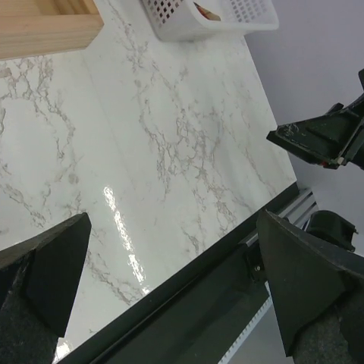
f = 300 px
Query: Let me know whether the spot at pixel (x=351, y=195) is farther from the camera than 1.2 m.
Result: no
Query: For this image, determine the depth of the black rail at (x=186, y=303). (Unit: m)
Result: 0.413
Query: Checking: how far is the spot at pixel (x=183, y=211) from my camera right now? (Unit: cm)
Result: 45.8
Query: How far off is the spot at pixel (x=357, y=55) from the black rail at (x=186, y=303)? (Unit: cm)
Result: 67.0
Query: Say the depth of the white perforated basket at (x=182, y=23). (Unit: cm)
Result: 44.6
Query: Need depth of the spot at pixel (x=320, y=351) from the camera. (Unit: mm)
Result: 87
